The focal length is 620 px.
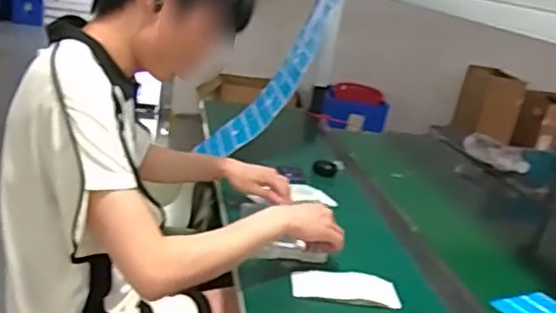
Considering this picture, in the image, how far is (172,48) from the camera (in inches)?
40.44

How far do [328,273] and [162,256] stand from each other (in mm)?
330

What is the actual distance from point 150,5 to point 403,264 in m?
0.624

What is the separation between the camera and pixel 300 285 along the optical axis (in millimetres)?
1019

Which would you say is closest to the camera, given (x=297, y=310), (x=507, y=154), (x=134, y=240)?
(x=134, y=240)

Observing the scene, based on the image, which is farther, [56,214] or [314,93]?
[314,93]

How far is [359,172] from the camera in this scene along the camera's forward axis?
159.5 centimetres

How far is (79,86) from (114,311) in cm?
43.5

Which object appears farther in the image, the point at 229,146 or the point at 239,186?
the point at 229,146

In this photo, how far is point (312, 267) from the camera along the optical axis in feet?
3.558

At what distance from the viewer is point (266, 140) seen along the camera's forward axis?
2.066m

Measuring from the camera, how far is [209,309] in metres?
1.158

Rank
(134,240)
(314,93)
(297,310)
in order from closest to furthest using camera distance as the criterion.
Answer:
(134,240) < (297,310) < (314,93)

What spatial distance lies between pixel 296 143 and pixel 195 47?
111.9 centimetres

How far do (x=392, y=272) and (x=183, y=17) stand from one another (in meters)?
0.557

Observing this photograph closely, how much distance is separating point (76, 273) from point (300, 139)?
4.160ft

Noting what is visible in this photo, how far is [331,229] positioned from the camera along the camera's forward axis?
1047 millimetres

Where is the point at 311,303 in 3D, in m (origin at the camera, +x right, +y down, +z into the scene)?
(0.053, 0.233, 0.991)

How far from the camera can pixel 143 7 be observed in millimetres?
957

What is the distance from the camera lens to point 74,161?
824mm

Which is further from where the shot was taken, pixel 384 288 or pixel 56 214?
pixel 384 288

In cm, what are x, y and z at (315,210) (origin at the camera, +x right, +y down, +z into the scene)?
(6.0, 8.9, 104.0)

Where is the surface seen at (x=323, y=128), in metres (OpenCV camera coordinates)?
(0.151, -0.094, 2.215)
